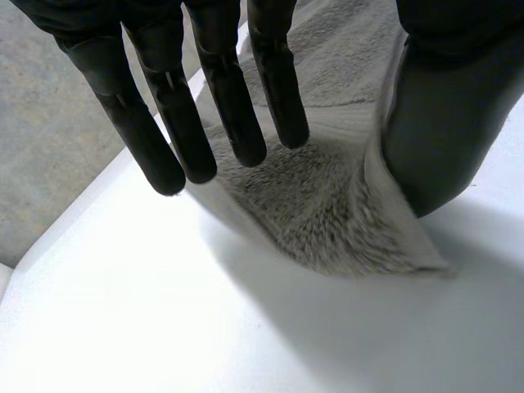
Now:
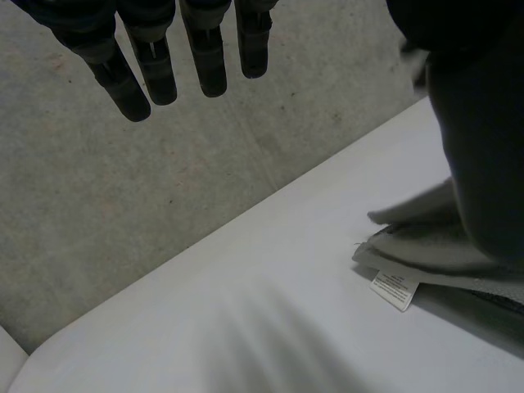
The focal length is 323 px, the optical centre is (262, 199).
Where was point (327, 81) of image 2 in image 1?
out of view
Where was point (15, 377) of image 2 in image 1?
[8, 285]
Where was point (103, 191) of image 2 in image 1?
[17, 98]
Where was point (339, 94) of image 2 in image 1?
out of view
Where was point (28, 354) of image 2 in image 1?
[13, 268]
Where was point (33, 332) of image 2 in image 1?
[9, 250]
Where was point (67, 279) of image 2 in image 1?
[20, 196]
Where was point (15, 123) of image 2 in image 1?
out of view
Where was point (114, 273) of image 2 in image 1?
[65, 180]
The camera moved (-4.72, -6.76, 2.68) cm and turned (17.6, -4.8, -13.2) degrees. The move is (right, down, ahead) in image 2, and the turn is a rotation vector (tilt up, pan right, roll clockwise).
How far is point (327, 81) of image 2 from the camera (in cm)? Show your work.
Same point in image 1: out of view, so can't triangulate
Depth: about 73.5 cm
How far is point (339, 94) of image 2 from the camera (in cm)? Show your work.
Same point in image 1: out of view, so can't triangulate
Depth: about 74.9 cm
